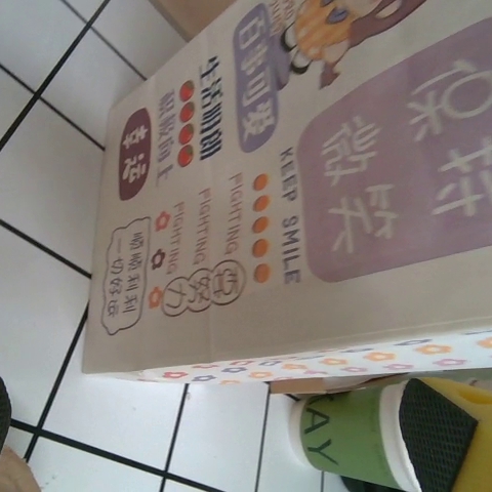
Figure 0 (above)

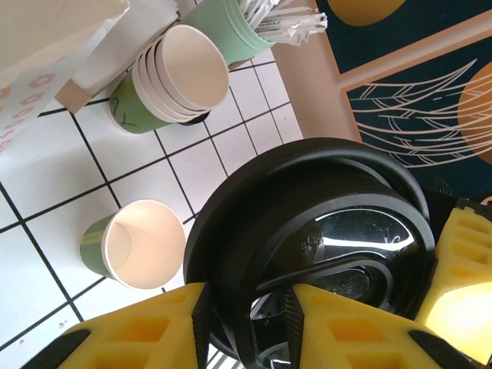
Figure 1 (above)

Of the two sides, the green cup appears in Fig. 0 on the right.
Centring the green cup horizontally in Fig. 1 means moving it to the right.
